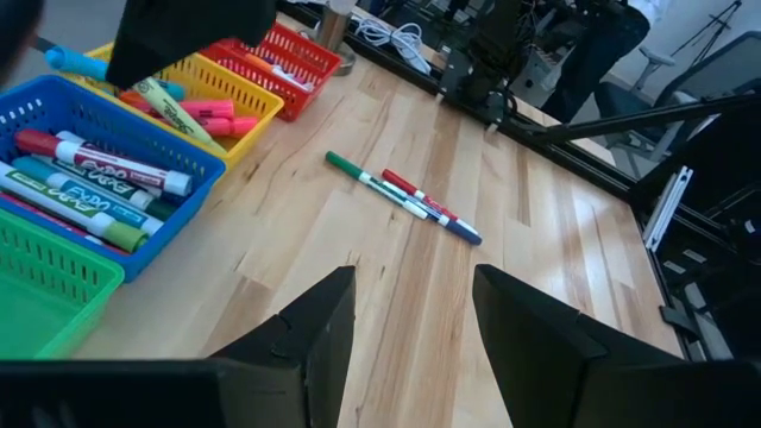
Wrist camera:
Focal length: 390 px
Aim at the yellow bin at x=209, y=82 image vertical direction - Up.
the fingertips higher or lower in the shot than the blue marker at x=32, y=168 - Lower.
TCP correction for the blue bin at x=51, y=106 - Left by 272 mm and up by 35 mm.
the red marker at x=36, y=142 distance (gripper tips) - 326 mm.
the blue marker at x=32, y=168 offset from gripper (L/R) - Left by 272 mm.
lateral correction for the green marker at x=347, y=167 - Left.
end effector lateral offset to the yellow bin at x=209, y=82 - Left by 190 mm.
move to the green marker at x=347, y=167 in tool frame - Left by 52 mm, down by 42 mm and forward by 345 mm.
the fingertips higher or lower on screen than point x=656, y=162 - Lower.
